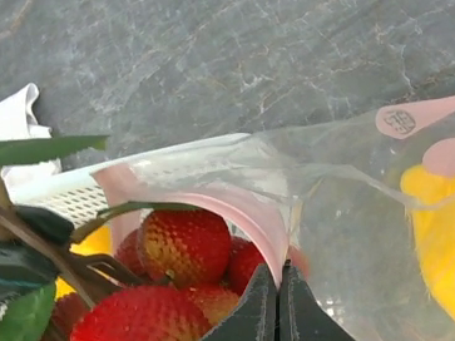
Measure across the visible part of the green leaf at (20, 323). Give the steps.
Physical size ≈ 1.3 cm
Edges: (5, 313), (40, 335)
Size in the image = √((40 − 5)² + (335 − 313)²) = 41 px
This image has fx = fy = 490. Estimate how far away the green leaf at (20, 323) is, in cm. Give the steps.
Depth = focal length × physical size / size in the image = 490 × 1.3 / 41 = 15.5 cm
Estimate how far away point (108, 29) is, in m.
0.561
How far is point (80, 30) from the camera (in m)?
0.580
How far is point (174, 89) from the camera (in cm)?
51.1
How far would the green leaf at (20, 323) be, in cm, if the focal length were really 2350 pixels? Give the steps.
Depth = focal length × physical size / size in the image = 2350 × 1.3 / 41 = 74.5 cm
